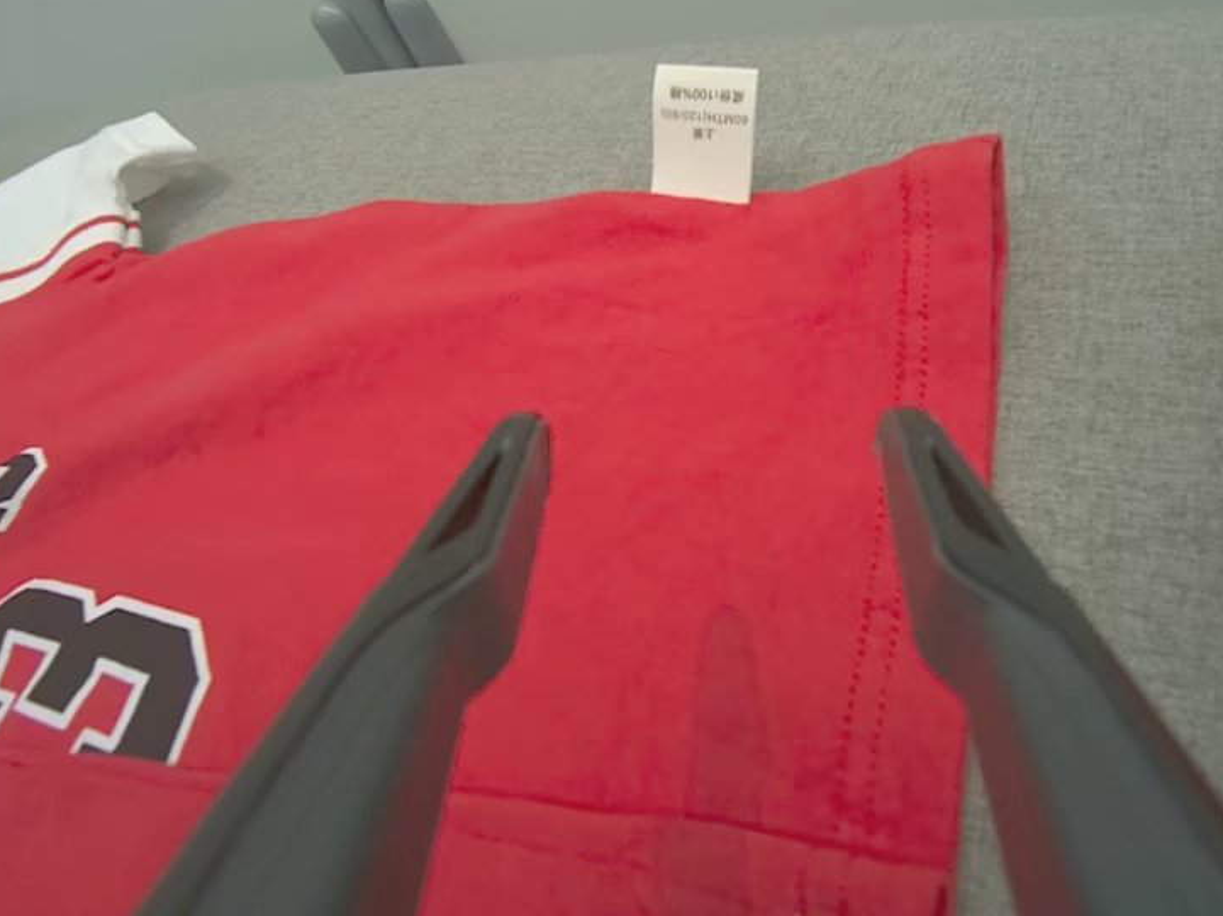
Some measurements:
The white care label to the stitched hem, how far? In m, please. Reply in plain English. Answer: The distance separating the white care label and the stitched hem is roughly 0.073 m.
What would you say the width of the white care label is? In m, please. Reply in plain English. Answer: The real width of the white care label is roughly 0.023 m.
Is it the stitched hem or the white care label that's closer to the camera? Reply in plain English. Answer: The stitched hem and the white care label differ in depth, and the closer of them is the stitched hem.
